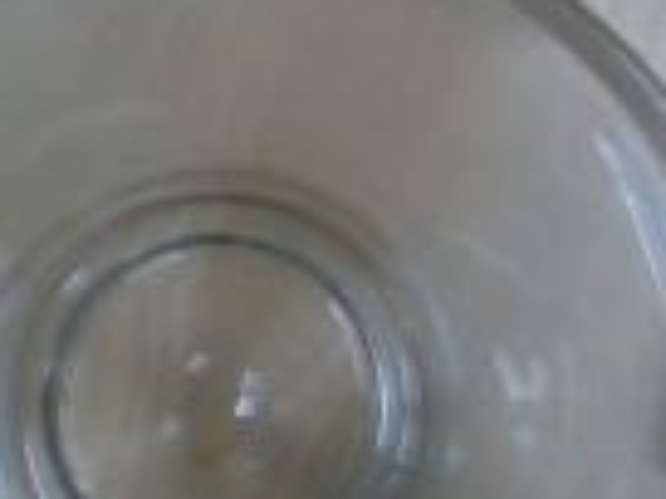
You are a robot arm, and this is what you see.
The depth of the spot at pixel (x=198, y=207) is 144 millimeters.
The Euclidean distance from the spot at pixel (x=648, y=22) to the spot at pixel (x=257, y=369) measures 77 millimeters.
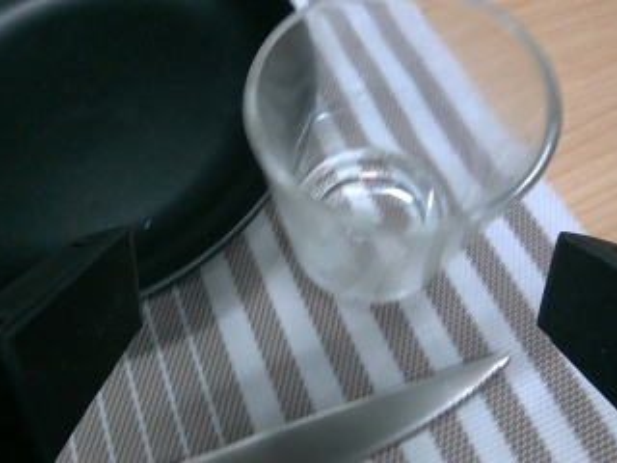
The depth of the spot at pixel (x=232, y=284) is 170 millimeters.
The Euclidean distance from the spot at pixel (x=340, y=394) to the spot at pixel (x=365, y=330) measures 25 millimeters.
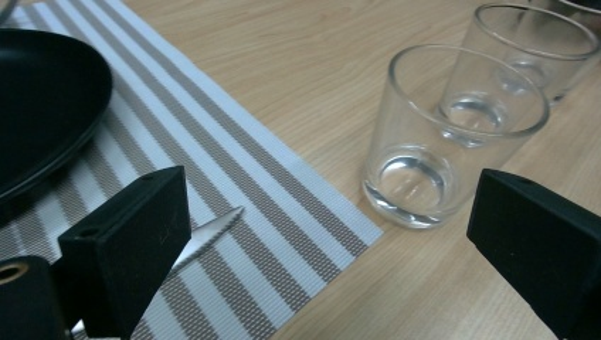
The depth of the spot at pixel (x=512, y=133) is 124 millimeters.
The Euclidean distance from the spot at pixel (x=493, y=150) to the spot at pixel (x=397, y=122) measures 42 millimeters.
